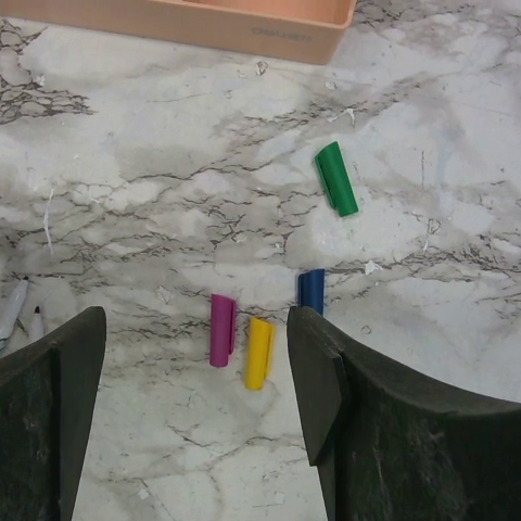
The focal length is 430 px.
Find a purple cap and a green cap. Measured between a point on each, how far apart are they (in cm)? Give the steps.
Purple cap: at (221, 304), depth: about 24.4 cm
Green cap: at (330, 163), depth: about 23.9 cm
Difference in the image plane: about 10.0 cm
Depth difference = 24.4 - 23.9 = 0.5 cm
Straight-line distance = sqrt(difference in the image plane^2 + depth difference^2) = sqrt(10.0^2 + 0.5^2) = 10.0 cm
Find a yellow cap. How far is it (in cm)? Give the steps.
Pixel: (261, 342)
Edge pixels: (256, 390), (262, 321)
Size in the image = sqrt((262 - 256)^2 + (390 - 321)^2) = 69 px
Real size: about 4.0 cm
Distance = focal length * real size / size in the image = 430 * 4.0 / 69 = 24.9 cm
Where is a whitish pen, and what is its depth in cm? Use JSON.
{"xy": [4, 328], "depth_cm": 25.3}
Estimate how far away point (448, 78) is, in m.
0.24
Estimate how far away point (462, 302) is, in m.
0.25
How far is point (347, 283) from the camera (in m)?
0.25
